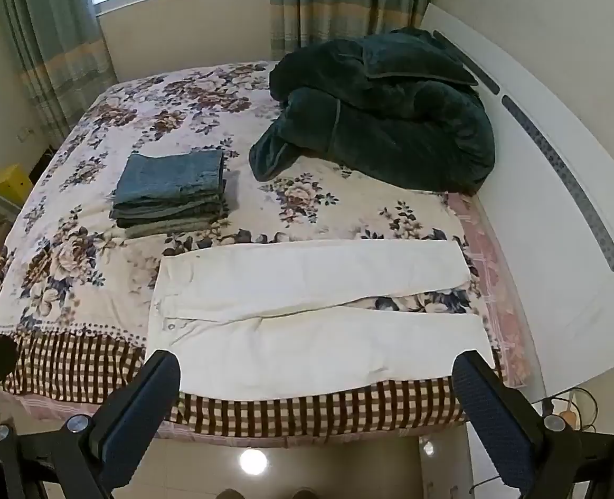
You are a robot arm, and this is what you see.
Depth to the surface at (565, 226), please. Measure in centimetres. 64.4 centimetres
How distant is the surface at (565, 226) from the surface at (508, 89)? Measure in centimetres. 53.5 centimetres
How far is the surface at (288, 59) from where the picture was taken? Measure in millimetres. 988 millimetres
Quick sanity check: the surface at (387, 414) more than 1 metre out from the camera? no
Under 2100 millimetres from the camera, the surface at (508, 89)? yes
